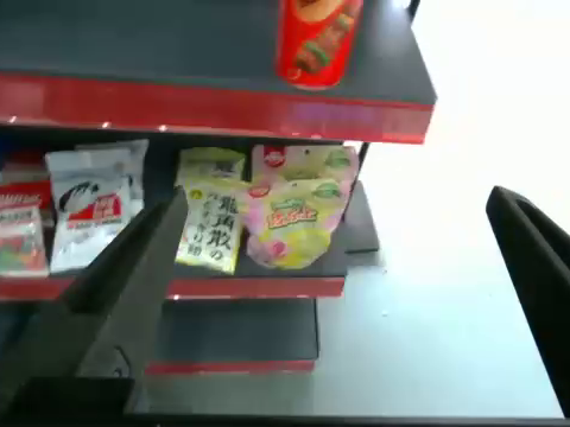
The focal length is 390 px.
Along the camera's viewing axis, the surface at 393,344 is 4.0 ft out.
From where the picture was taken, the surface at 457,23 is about 6.7 ft away.
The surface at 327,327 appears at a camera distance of 4.0 ft.
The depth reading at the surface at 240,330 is 3.5 ft.
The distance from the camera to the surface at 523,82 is 6.3 ft.
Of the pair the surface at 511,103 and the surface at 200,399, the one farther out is the surface at 511,103.
